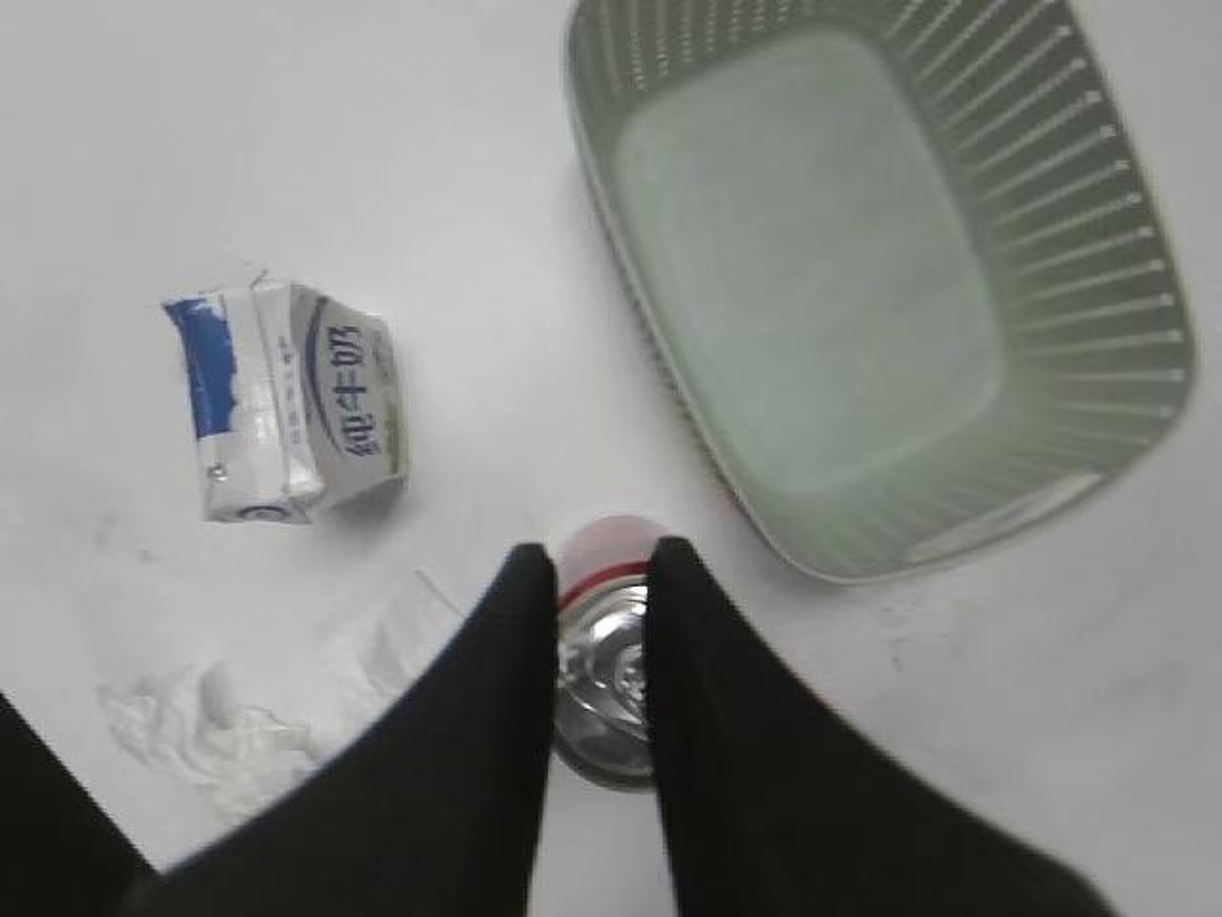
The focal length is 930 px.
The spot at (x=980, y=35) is 1.6 inches above the table.
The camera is 14.7 inches above the table.
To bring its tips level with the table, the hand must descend 9.9 inches.
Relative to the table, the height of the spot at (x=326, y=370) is 2.6 inches.
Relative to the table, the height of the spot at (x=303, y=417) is 3.9 inches.
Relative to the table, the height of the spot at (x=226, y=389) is 4.1 inches.
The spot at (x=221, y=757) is 0.9 inches above the table.
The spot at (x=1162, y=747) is 0.0 inches above the table.
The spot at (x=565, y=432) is 0.0 inches above the table.
